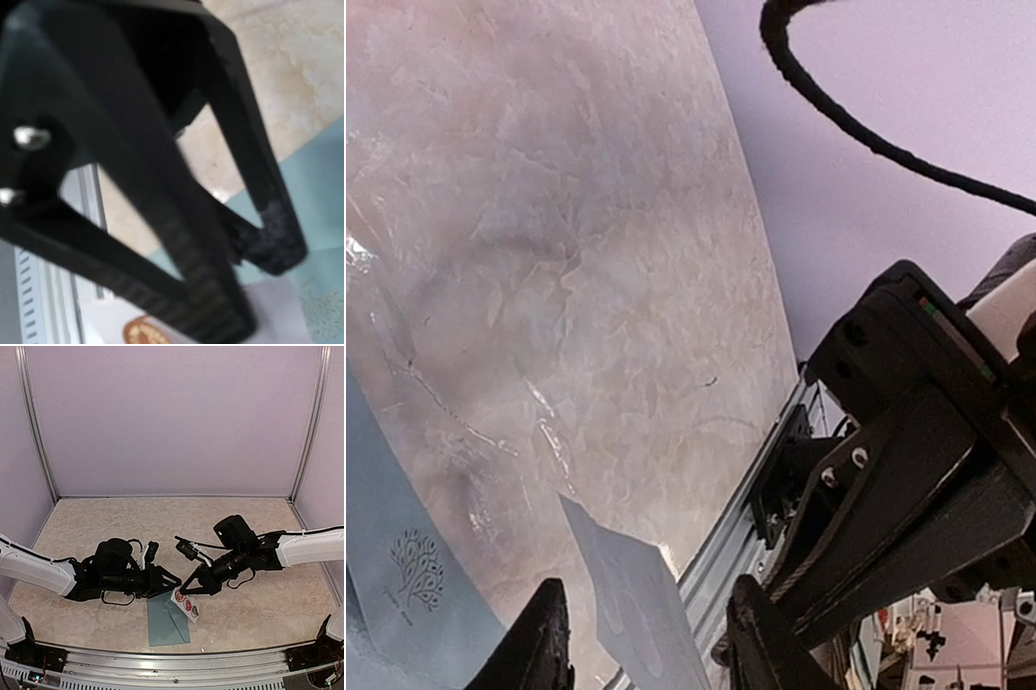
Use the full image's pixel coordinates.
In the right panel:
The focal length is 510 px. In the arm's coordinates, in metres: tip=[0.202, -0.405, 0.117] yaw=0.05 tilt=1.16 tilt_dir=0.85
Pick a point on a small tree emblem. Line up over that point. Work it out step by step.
Small tree emblem: pixel (414, 568)
Spot straight below the gripper: (395, 547)
Error right in the image ~ 0.009 m
Error up in the image ~ -0.008 m
Image right, in the arm's axes = (cos(yaw), sin(yaw)) = (cos(0.05), sin(0.05)) = (0.999, 0.050)
Image up, in the arm's axes = (-sin(yaw), cos(yaw)) = (-0.050, 0.999)
Move = error right * image right + error up * image up = 0.009 * (0.999, 0.050) + (-0.008) * (-0.050, 0.999) = (0.009, -0.008) m
New position = tip + move = (0.202, -0.405) + (0.009, -0.008) = (0.211, -0.413) m
Distance to move = sqrt(0.009**2 + (-0.008)**2) = 0.012 m
Lined up already (within 0.02 m)? 0.012 < 0.02, so yes
